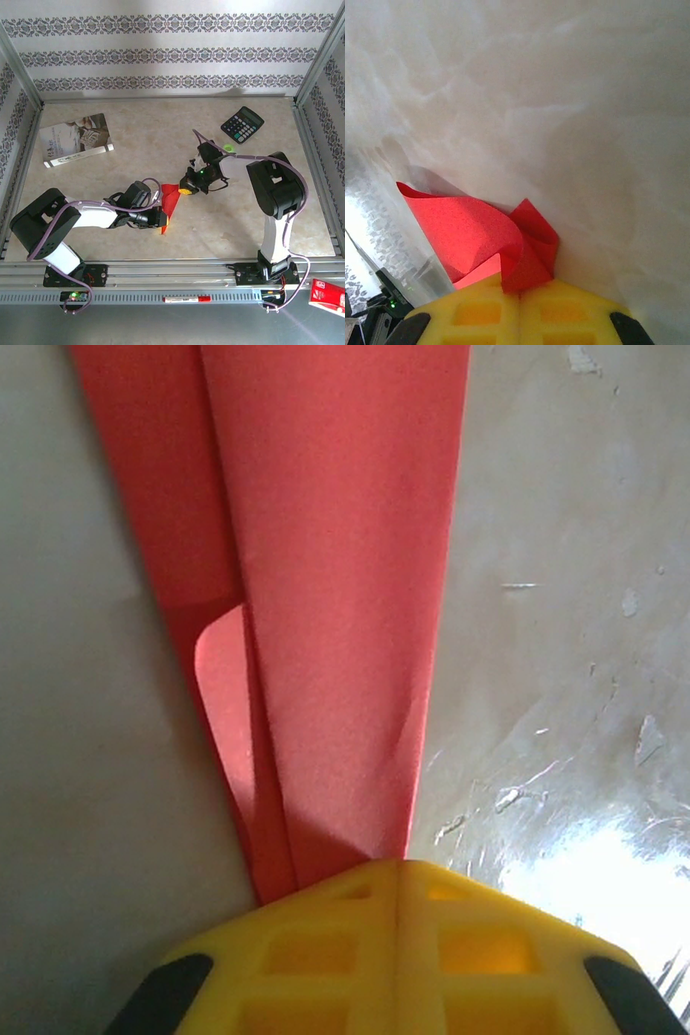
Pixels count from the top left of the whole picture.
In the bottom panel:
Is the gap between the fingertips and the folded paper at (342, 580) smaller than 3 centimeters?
no
